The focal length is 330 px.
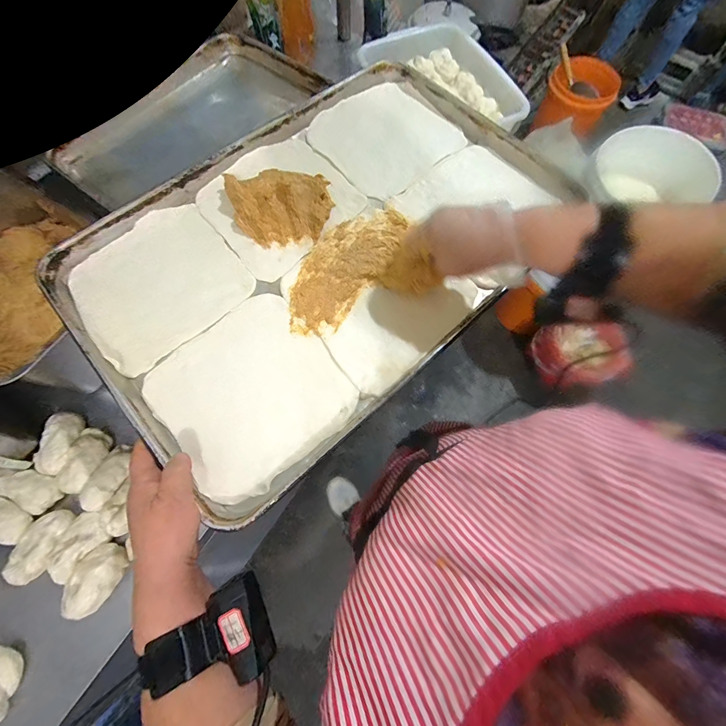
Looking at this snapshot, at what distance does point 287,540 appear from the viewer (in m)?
1.239

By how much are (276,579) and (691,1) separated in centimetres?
323.3

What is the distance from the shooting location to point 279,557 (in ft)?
3.932

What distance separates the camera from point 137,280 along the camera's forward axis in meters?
0.408

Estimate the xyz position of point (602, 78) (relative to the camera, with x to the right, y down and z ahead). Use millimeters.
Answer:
(1267, -1505, 1736)

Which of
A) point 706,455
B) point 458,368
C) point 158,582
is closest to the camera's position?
point 706,455

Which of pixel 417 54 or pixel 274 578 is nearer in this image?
pixel 417 54

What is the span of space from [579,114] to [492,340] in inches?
51.58

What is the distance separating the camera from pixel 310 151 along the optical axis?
48.2 cm

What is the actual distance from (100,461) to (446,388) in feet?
3.832

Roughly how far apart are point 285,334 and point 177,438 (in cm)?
15.9

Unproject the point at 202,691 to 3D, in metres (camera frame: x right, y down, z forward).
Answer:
(-0.121, 0.247, 0.247)

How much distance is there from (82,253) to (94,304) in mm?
76

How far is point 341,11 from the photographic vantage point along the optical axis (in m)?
0.867

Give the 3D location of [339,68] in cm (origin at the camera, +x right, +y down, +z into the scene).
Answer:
(-6.9, -84.6, 94.4)

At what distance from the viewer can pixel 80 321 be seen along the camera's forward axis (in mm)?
377

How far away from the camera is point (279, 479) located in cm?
33.7

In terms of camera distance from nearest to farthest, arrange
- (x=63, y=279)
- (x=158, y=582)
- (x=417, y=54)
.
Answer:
1. (x=158, y=582)
2. (x=63, y=279)
3. (x=417, y=54)

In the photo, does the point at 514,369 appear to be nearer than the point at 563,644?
No

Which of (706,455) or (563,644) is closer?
(563,644)

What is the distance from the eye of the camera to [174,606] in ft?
0.864

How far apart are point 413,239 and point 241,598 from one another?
355 mm

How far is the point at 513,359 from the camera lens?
143.8 cm
